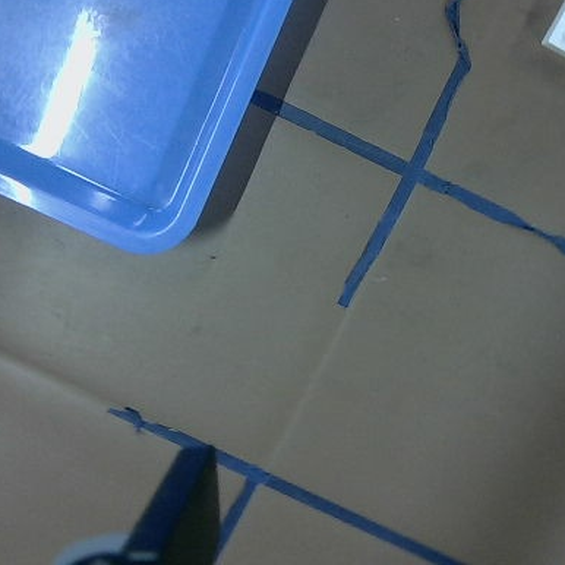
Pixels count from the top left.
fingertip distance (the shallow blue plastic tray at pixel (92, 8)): 37.7 cm
